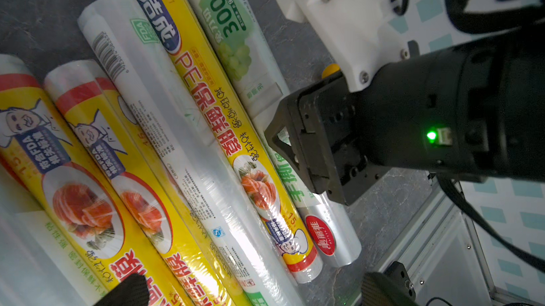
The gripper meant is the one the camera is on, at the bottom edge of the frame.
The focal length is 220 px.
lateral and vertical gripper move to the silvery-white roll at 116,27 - 3.8 inches to the left; 3.8 inches up
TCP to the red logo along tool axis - 4.7 inches
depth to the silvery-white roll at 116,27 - 6.2 inches
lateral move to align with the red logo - 2.8 inches to the right
